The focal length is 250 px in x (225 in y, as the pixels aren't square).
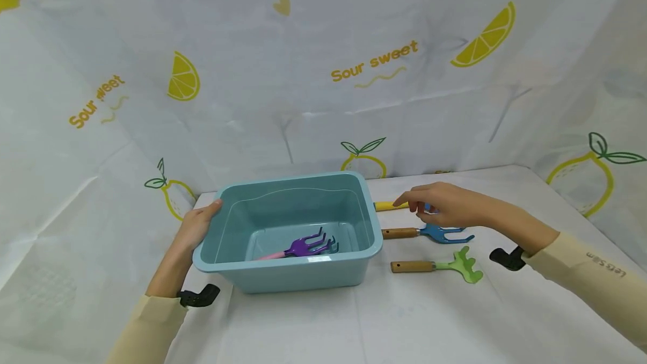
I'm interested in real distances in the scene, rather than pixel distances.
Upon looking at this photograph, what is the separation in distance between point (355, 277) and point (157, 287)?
35.0 centimetres

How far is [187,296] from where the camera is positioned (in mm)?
403

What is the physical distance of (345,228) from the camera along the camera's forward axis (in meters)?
0.63

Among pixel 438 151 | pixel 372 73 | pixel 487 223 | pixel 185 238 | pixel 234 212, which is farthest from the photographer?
pixel 438 151

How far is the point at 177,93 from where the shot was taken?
0.54 m

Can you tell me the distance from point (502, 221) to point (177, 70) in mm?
648

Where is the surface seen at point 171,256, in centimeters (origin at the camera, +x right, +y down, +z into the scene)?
(-25.0, 13.5, 40.3)

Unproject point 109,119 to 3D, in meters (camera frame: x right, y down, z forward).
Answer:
(-0.459, -0.149, 0.516)

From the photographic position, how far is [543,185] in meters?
0.66

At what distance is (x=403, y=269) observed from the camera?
0.52 m

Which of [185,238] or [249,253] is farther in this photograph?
[249,253]

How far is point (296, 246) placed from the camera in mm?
591

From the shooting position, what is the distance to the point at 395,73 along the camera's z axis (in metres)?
0.51

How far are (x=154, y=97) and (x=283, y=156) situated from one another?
1.090 feet

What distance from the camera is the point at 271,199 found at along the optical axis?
0.61 m

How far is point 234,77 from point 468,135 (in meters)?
0.58

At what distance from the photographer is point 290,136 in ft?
2.07

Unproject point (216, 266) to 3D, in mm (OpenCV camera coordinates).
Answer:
(-180, 159, 417)

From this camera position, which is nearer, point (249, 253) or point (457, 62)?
point (457, 62)

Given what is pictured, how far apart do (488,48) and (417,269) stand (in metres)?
0.51

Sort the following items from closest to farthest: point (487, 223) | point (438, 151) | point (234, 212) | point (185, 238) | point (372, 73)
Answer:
point (487, 223) < point (185, 238) < point (372, 73) < point (234, 212) < point (438, 151)

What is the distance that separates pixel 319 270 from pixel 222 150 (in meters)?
0.43
